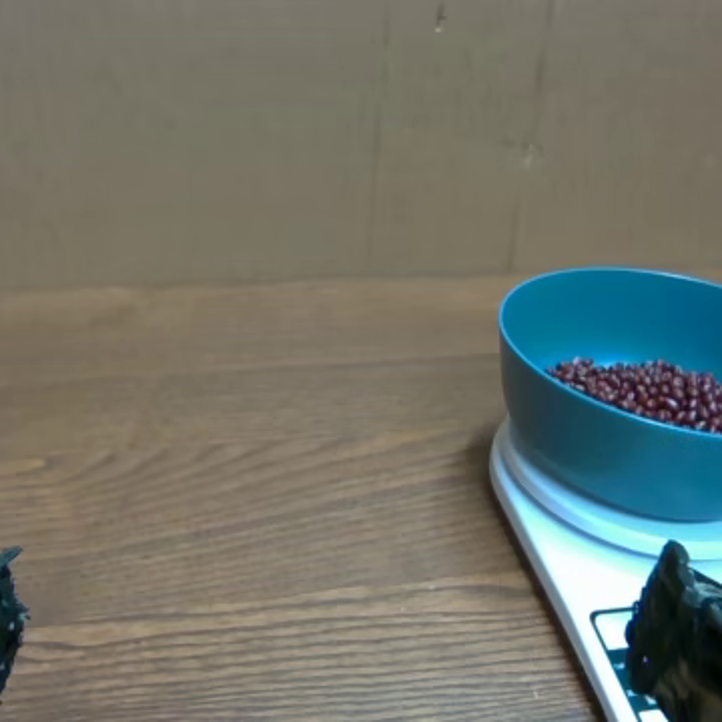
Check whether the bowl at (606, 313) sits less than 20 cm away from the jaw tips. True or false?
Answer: False.
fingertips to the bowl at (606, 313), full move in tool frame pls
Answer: Right by 16.1 cm / down by 7.4 cm / forward by 29.5 cm.
